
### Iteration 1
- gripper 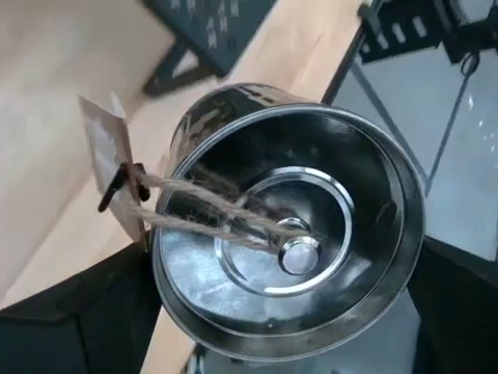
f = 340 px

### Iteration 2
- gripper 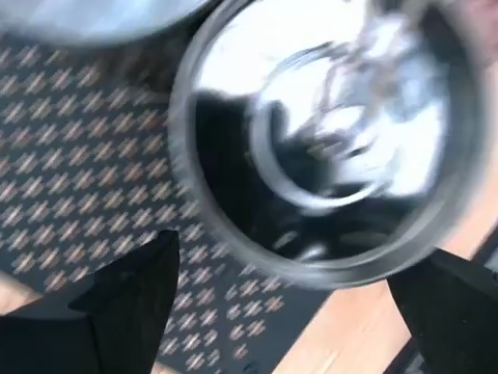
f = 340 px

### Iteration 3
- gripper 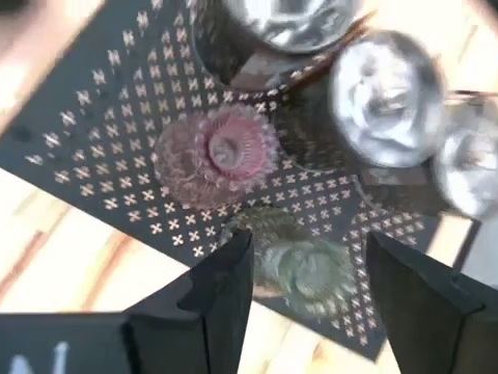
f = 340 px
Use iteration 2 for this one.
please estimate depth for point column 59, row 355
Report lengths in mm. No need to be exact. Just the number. 50

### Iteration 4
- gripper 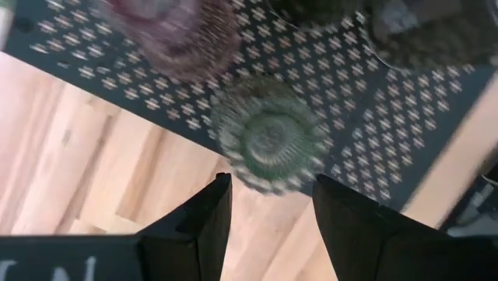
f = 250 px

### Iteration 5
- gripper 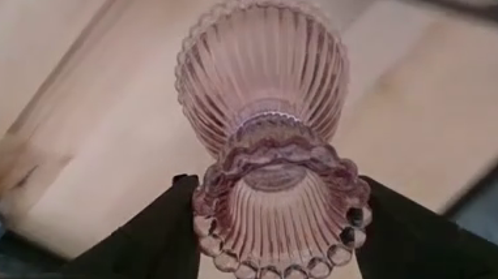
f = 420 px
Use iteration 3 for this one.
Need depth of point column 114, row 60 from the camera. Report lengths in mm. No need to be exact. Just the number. 225
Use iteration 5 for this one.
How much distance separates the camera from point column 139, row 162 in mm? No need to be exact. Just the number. 317
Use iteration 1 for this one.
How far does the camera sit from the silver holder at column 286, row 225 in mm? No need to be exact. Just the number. 95
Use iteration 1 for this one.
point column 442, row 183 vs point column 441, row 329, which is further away point column 442, row 183
